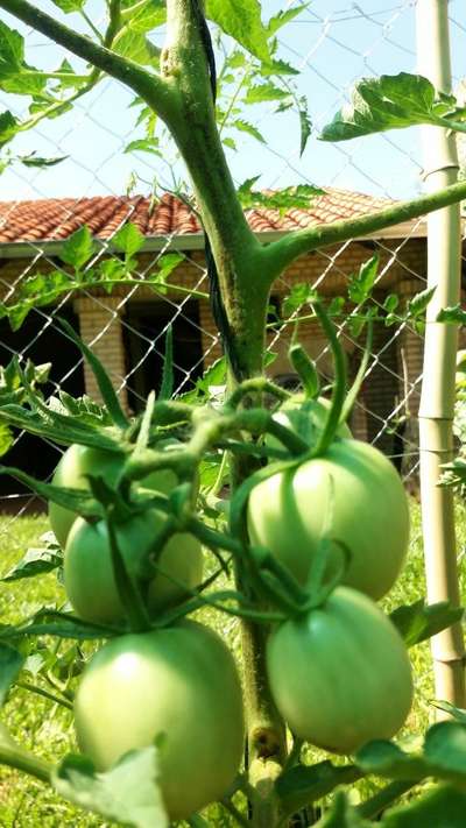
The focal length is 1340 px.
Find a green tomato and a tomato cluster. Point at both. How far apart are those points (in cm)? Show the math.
Green tomato: pixel (340, 673), depth ≈ 43.0 cm
Tomato cluster: pixel (196, 664), depth ≈ 45.3 cm
Difference across the image ≈ 4.7 cm
Depth difference = 45.3 - 43.0 = 2.3 cm
Distance = sqrt(difference across the image^2 + depth difference^2) = sqrt(4.7^2 + 2.3^2) = 5.2 cm
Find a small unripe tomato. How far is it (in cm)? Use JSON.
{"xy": [166, 709], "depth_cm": 44.3}
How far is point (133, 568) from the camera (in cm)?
46.2
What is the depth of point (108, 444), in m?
0.499
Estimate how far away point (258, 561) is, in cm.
44.2
